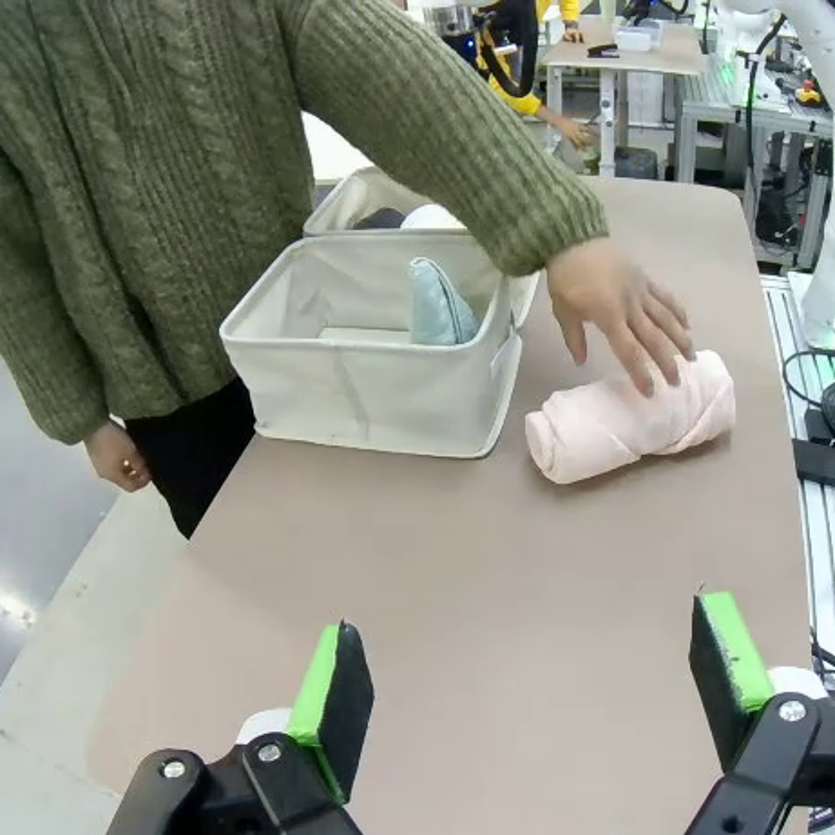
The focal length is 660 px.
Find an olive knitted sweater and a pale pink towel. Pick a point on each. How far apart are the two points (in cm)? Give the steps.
Olive knitted sweater: pixel (116, 145), depth ≈ 54.1 cm
Pale pink towel: pixel (591, 430), depth ≈ 59.3 cm
Offset across the image ≈ 53.6 cm
Depth offset = 59.3 - 54.1 = 5.2 cm
Straight-line distance = √(offset across the image² + depth offset²) = √(53.6² + 5.2²) = 53.9 cm
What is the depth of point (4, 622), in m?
1.632
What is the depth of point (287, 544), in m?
0.618
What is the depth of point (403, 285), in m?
0.796
